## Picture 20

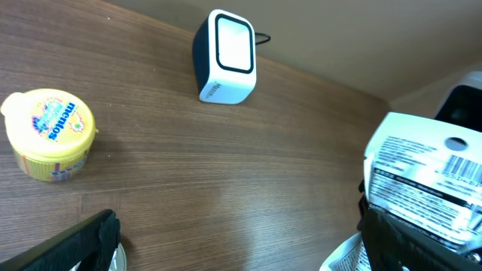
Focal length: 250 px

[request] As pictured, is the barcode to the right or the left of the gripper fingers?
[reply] right
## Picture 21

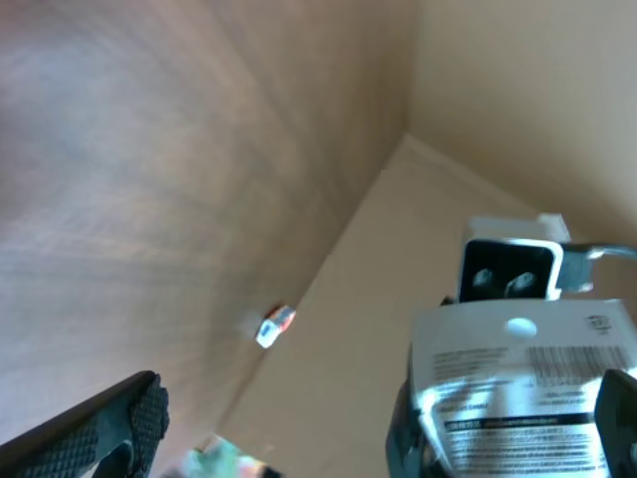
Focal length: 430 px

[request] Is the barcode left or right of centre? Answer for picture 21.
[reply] right
